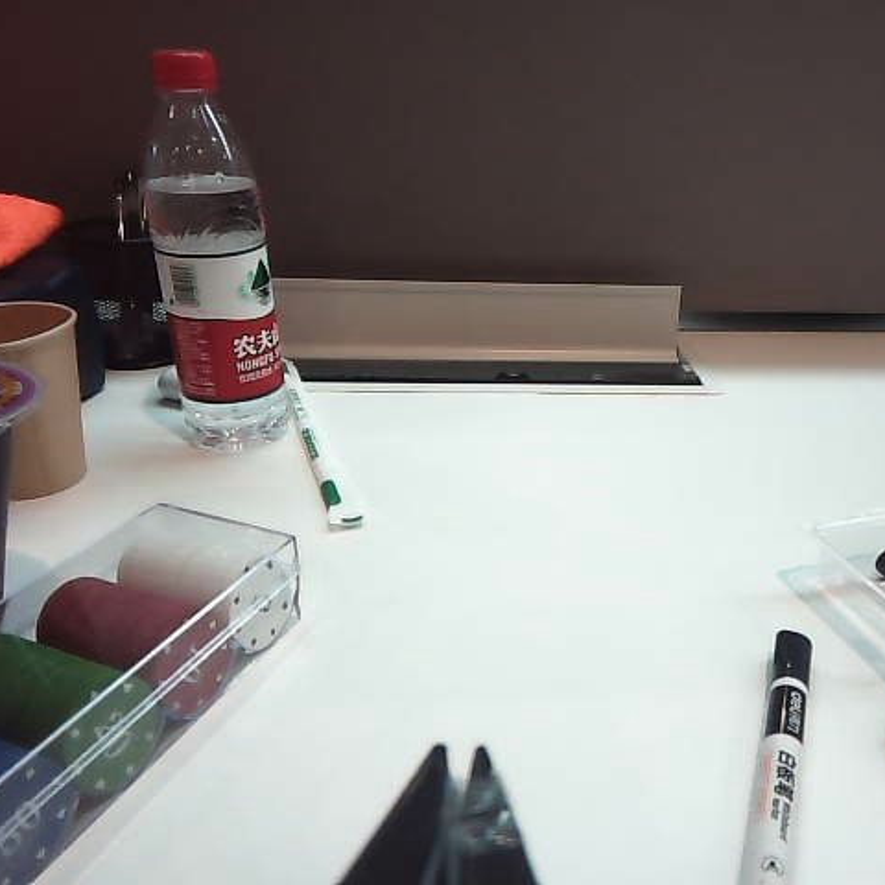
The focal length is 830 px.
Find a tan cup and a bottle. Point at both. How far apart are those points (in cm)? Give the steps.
Tan cup: at (35, 342), depth ≈ 44.8 cm
Bottle: at (203, 211), depth ≈ 46.9 cm
Gap across the image ≈ 11.1 cm
Depth gap = 46.9 - 44.8 = 2.1 cm
Distance = √(gap across the image² + depth gap²) = √(11.1² + 2.1²) = 11.3 cm
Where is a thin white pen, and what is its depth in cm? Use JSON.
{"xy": [343, 511], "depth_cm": 46.1}
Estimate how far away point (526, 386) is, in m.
0.649
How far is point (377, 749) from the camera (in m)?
0.312
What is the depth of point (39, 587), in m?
0.344
